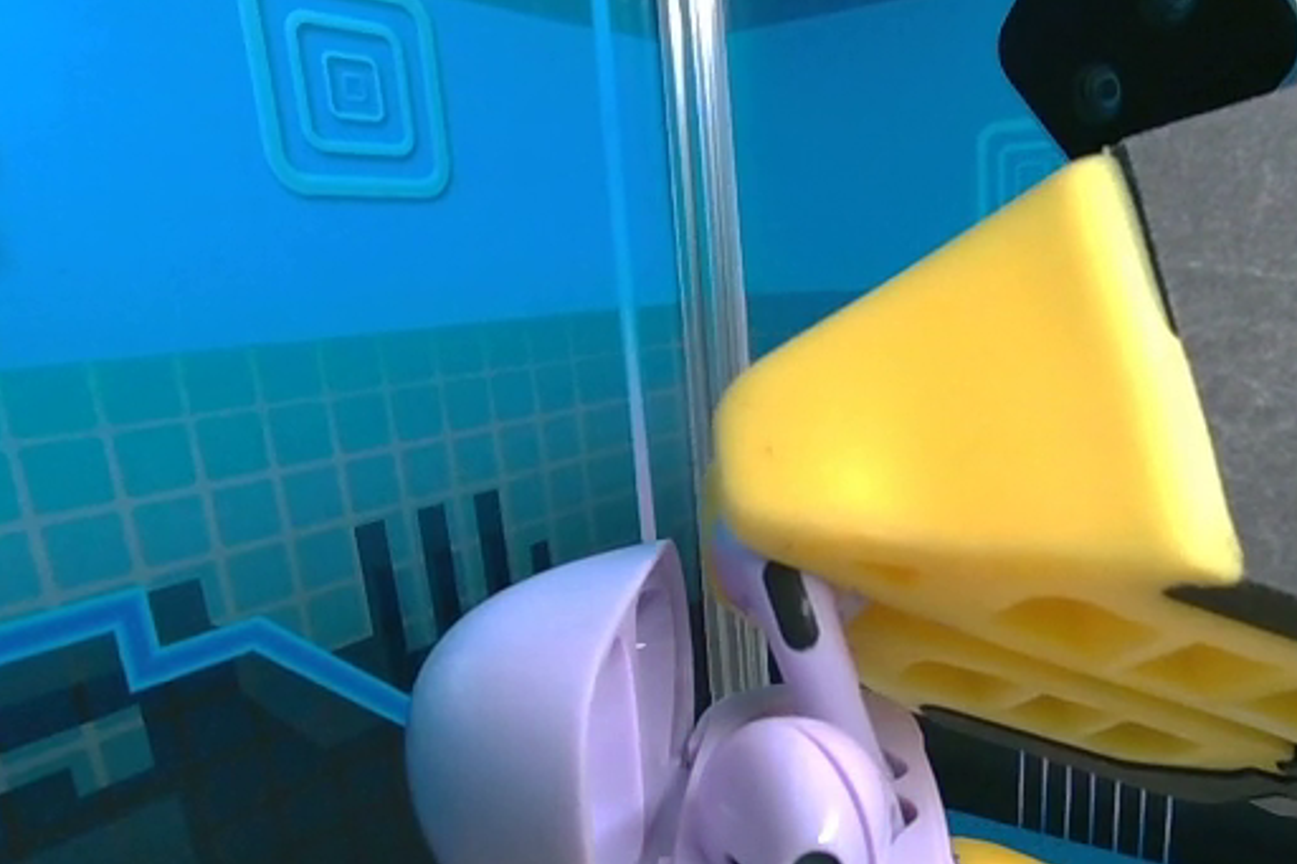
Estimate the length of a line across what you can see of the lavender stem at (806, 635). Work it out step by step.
Physical size: about 2.1 cm
Endpoints: (744, 542), (887, 757)
Apparent size = sqrt((887 - 744)^2 + (757 - 542)^2) = 258 px
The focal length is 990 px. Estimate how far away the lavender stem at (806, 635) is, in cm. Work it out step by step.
Depth = focal length * physical size / apparent size = 990 * 2.1 / 258 = 8.1 cm
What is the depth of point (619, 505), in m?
0.746
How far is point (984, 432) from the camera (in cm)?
7.1
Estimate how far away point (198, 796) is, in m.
0.503
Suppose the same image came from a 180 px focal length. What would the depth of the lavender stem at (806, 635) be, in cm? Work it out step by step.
Depth = focal length * physical size / apparent size = 180 * 2.1 / 258 = 1.5 cm
